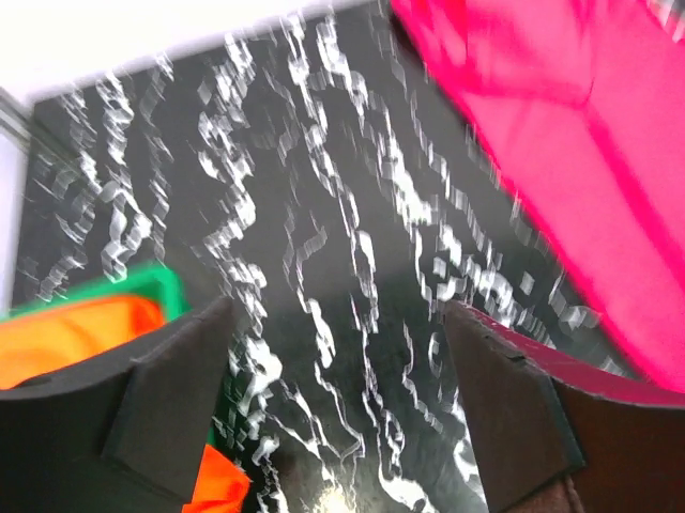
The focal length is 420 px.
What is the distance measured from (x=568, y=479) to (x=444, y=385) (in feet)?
0.82

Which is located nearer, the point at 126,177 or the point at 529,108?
the point at 529,108

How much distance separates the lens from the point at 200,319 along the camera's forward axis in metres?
0.12

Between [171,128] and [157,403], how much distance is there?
1.444 feet

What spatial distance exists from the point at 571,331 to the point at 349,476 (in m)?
0.20

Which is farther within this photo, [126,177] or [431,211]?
[126,177]

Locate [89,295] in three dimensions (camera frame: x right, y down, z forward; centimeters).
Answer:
(-19.5, 2.7, 31.6)

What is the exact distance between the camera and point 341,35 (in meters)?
0.49

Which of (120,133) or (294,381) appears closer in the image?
(294,381)

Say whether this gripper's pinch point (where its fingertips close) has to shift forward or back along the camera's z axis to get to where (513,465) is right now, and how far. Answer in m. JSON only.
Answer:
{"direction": "back", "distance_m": 0.055}

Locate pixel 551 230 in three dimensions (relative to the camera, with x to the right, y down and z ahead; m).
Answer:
(0.175, -0.025, 0.349)

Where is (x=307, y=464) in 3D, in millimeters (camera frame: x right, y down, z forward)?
(-26, 149, 302)

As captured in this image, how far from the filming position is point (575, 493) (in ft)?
0.23

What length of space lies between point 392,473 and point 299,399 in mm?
87

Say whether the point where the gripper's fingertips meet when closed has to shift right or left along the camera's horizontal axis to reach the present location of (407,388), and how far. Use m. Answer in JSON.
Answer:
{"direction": "right", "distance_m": 0.050}

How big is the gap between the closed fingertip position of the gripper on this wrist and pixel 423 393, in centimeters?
19.1

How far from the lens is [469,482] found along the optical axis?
0.28m

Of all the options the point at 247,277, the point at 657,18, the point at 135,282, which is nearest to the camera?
the point at 135,282

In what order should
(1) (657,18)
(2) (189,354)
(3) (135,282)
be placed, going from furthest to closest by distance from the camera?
(1) (657,18) → (3) (135,282) → (2) (189,354)

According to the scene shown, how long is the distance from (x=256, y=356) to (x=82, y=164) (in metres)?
0.31

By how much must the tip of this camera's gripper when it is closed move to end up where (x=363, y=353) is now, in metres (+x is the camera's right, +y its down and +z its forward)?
(0.017, 0.054, 0.181)

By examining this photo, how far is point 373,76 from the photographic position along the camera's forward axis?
0.46 m

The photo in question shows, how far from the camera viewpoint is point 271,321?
13.89 inches

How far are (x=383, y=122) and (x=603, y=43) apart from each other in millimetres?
231

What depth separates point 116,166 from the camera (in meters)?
0.45

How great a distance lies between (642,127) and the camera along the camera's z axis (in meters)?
0.37

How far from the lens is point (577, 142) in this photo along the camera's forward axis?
0.37 metres
